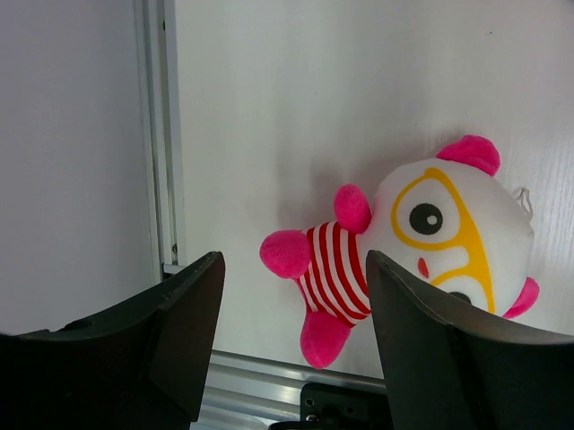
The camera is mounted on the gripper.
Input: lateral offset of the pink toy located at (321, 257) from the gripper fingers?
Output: It's 21 mm right.
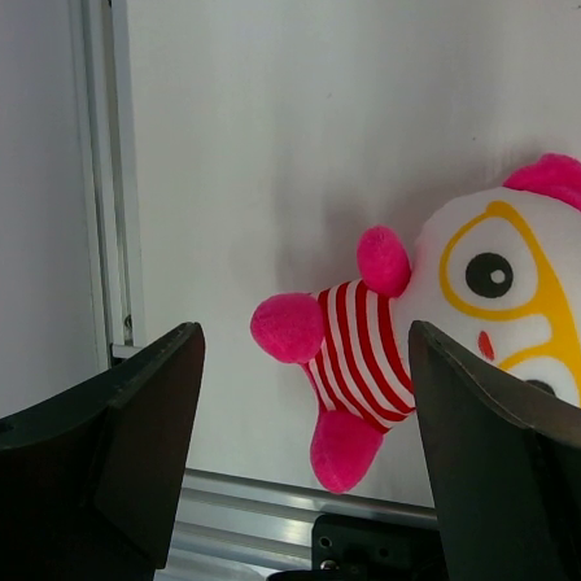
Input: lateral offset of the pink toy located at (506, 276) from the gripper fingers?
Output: It's 86 mm right.
